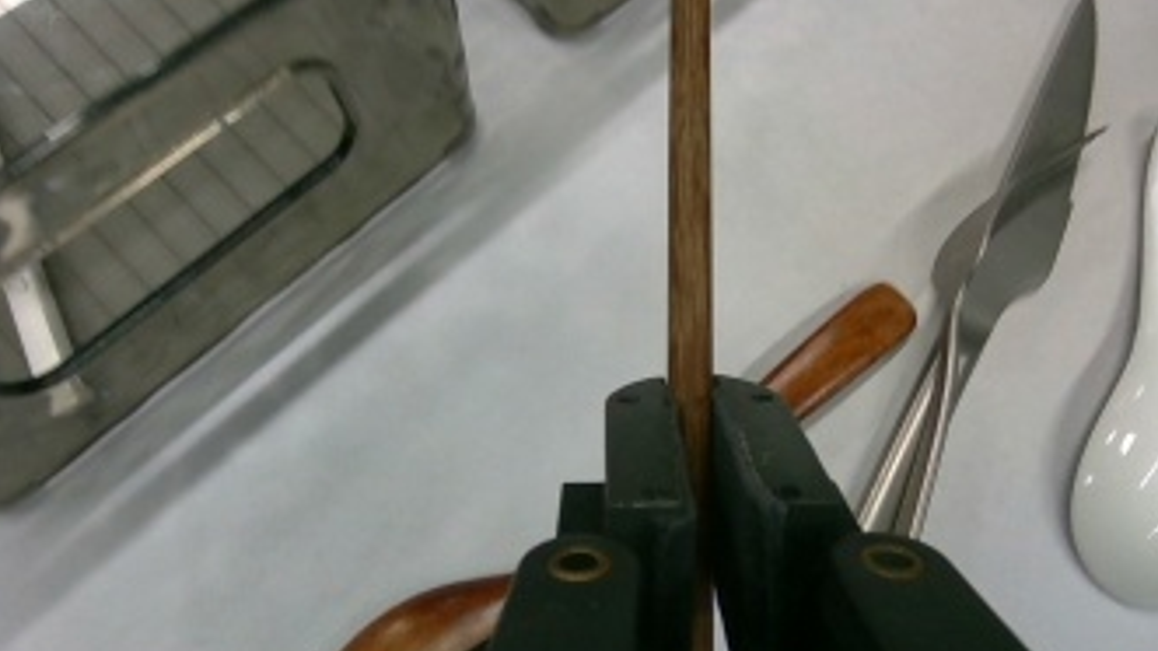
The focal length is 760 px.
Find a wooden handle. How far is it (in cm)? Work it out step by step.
Location: (869, 327)
Edges: (823, 327), (861, 373)
Span in pixels = sqrt((861 - 823)^2 + (373 - 327)^2) = 60 px
Real span: about 1.5 cm
Distance from the camera = focal length * real span / span in pixels = 760 * 1.5 / 60 = 19.0 cm
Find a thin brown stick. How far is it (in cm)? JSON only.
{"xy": [690, 166], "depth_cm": 9.0}
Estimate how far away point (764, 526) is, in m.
0.075
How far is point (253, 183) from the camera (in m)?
0.192
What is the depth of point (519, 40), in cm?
20.8
